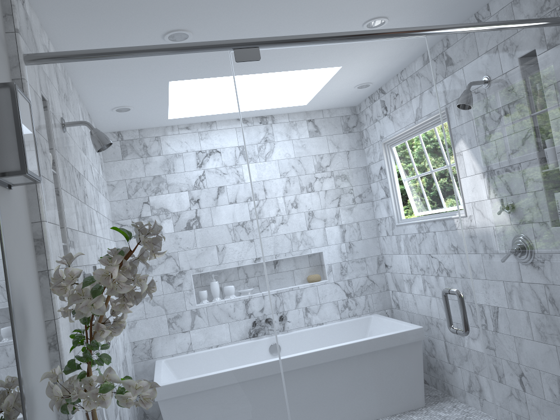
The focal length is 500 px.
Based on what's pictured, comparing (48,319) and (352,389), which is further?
(352,389)

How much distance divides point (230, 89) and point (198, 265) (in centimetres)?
258

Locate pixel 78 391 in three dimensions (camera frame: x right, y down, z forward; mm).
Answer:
(-513, 462, 1268)

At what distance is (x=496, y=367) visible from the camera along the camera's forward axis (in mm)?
4538

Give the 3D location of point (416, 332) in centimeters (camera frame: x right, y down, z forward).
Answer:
(136, 122, 496)

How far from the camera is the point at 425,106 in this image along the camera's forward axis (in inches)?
244

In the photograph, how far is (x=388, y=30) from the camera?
6.61ft

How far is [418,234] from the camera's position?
567 cm

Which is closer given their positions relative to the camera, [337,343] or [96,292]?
[96,292]

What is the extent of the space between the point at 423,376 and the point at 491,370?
0.62 m

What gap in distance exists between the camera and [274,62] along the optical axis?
6.25 metres

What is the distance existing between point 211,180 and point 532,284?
12.9 ft

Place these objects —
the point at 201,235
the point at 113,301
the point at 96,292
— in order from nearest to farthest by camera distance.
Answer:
the point at 96,292 → the point at 113,301 → the point at 201,235

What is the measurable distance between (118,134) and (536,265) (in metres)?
5.40

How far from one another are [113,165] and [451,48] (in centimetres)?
464

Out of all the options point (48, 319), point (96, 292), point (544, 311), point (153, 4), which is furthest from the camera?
point (544, 311)

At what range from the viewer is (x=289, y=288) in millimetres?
5841

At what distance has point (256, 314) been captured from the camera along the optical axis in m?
5.71

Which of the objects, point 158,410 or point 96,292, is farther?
point 158,410

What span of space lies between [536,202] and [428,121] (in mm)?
1707

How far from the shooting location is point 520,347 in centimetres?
445

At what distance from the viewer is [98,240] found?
5478 millimetres

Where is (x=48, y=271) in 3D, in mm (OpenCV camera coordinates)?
(-761, 203, 1632)
